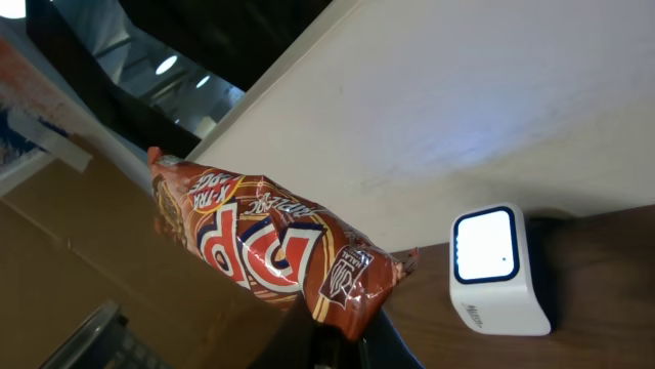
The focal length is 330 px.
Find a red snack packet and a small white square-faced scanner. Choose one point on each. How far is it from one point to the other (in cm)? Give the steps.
Red snack packet: at (262, 234), depth ≈ 9.1 cm
Small white square-faced scanner: at (492, 290), depth ≈ 32.5 cm
Difference in the image plane ≈ 20.0 cm
Depth difference = 32.5 - 9.1 = 23.4 cm
Distance = √(difference in the image plane² + depth difference²) = √(20.0² + 23.4²) = 30.8 cm
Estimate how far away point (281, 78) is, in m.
0.465
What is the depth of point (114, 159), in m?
0.884
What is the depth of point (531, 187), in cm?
39.9
